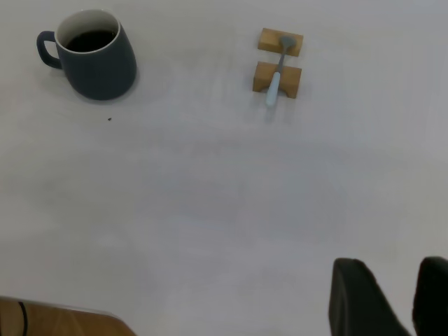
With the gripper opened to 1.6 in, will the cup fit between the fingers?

no

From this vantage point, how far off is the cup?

20.5 in

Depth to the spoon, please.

21.6 in

